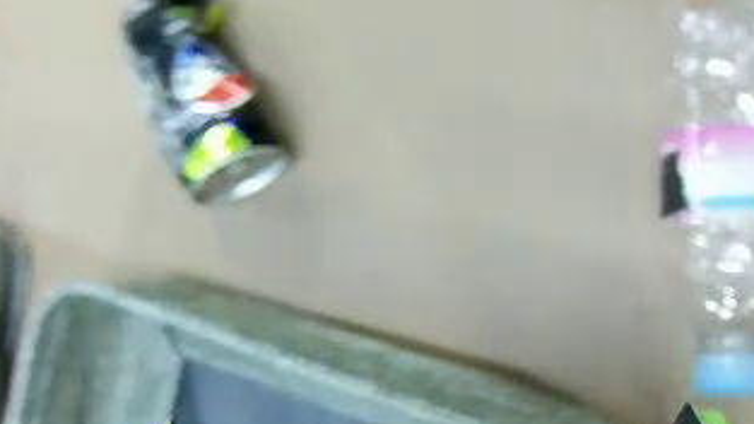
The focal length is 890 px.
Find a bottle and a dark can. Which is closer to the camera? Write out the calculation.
Bottle: at (721, 177), depth ≈ 31.3 cm
Dark can: at (201, 87), depth ≈ 41.9 cm
Depths: 31.3 < 41.9
Answer: bottle
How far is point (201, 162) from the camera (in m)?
0.41
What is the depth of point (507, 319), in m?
0.39
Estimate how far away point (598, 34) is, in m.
0.39
